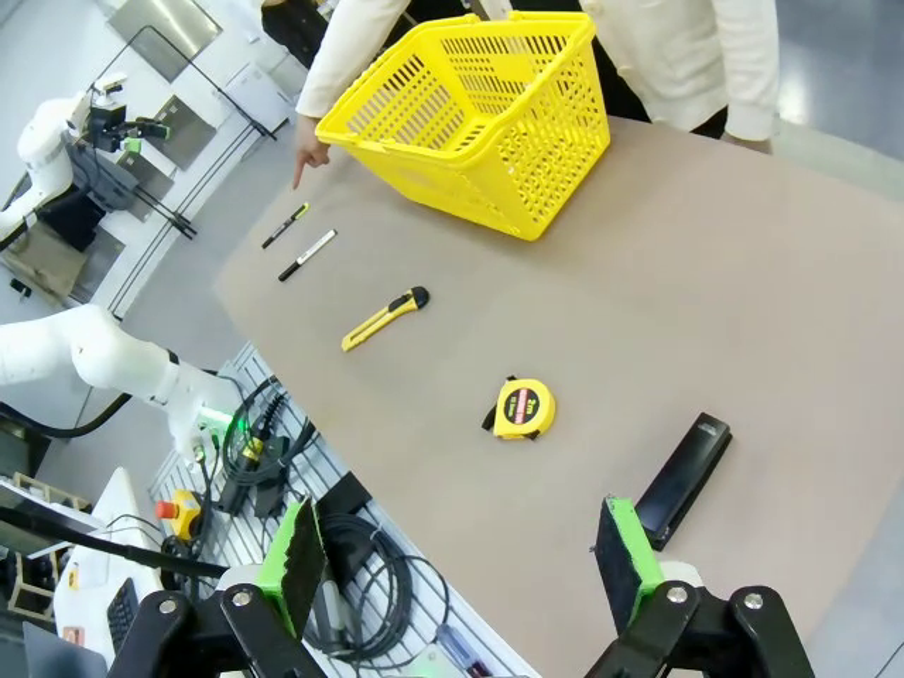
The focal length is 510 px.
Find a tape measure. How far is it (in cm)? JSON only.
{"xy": [523, 413], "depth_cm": 49.6}
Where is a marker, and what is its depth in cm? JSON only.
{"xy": [328, 236], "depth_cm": 87.3}
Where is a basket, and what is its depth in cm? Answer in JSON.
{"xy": [475, 161], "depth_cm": 46.3}
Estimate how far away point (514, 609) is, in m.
0.430
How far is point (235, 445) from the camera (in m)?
0.951
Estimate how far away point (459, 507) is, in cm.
51.0
